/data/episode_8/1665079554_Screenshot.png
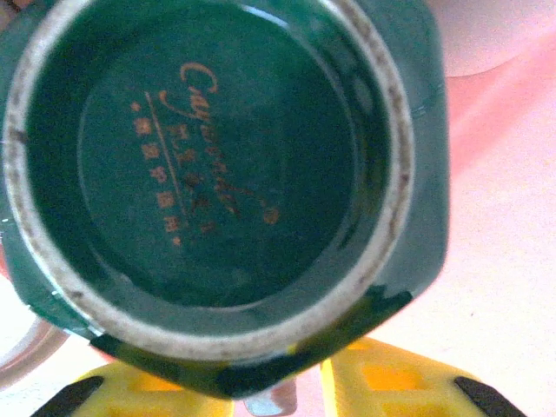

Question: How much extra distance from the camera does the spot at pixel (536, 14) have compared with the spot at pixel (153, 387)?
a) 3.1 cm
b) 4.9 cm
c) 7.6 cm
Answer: c) 7.6 cm

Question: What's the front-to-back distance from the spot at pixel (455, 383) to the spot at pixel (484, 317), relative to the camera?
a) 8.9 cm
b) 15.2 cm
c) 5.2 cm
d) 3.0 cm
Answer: a) 8.9 cm

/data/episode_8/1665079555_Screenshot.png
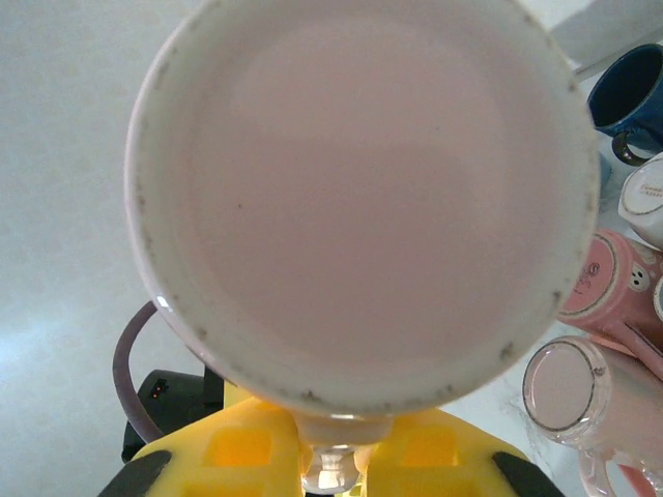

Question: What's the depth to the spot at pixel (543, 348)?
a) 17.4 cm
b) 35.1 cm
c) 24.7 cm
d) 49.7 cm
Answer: b) 35.1 cm

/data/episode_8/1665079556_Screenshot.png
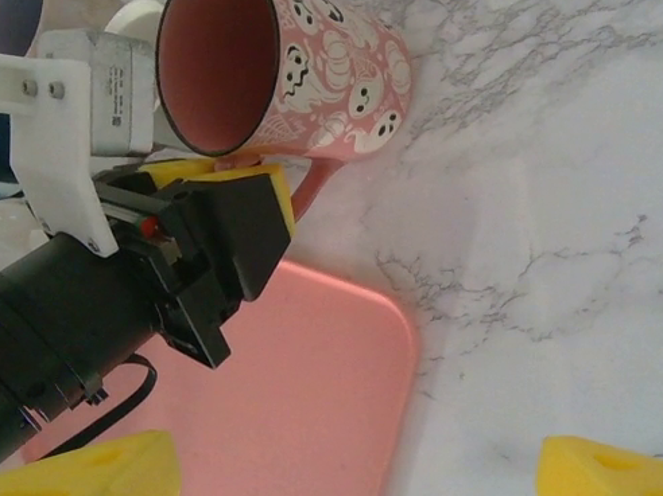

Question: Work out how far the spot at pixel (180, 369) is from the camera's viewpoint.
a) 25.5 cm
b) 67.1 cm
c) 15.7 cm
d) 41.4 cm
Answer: d) 41.4 cm

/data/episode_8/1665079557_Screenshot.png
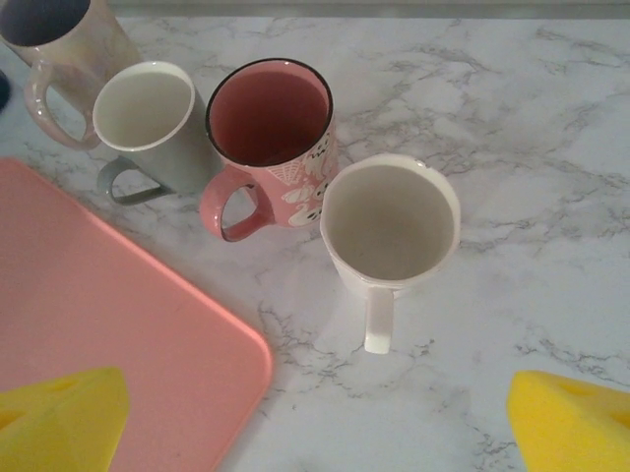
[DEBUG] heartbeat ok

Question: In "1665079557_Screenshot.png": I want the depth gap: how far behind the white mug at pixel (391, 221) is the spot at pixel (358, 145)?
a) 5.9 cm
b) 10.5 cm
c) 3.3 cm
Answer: a) 5.9 cm

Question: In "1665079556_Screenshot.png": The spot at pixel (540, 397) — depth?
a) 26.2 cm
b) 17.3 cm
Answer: a) 26.2 cm

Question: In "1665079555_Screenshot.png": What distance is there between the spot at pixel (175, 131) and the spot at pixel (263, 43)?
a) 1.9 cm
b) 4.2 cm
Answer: a) 1.9 cm

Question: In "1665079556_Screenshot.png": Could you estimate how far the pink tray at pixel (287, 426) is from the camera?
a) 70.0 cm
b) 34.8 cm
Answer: b) 34.8 cm

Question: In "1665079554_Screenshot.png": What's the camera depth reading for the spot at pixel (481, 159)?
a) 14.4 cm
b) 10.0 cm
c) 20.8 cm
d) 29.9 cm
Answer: a) 14.4 cm

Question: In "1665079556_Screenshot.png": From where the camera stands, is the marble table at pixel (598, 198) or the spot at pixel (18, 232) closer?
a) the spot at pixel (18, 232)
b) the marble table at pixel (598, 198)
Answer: b) the marble table at pixel (598, 198)

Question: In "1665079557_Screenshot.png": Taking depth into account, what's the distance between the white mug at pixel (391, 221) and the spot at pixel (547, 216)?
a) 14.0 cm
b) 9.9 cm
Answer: a) 14.0 cm

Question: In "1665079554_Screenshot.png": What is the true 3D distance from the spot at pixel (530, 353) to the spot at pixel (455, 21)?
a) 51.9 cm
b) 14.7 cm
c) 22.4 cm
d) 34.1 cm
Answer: b) 14.7 cm

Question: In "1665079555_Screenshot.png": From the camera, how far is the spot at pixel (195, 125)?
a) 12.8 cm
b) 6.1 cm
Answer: b) 6.1 cm

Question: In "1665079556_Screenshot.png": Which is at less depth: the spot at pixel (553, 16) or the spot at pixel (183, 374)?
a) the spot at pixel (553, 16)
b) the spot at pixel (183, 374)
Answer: a) the spot at pixel (553, 16)

